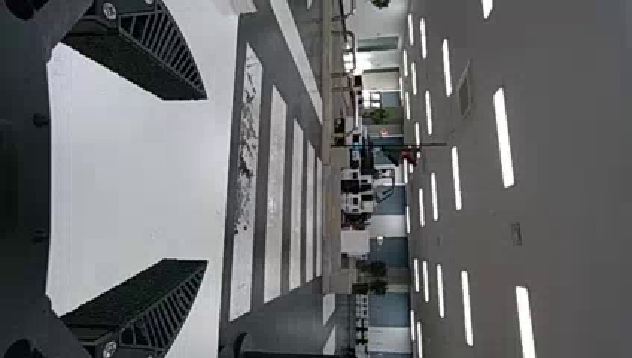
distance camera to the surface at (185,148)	0.53 m.
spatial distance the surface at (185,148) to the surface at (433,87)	8.47 m.
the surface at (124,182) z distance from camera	0.41 m.
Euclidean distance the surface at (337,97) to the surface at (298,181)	3.95 m.
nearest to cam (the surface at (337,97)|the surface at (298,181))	The surface at (298,181).
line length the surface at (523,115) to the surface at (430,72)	5.40 m.
